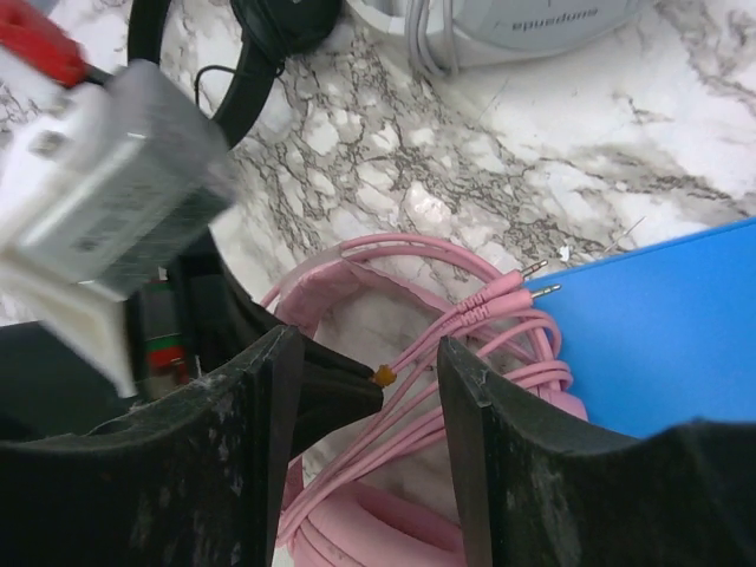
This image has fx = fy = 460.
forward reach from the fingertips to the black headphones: 21.6 cm.
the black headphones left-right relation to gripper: Left.
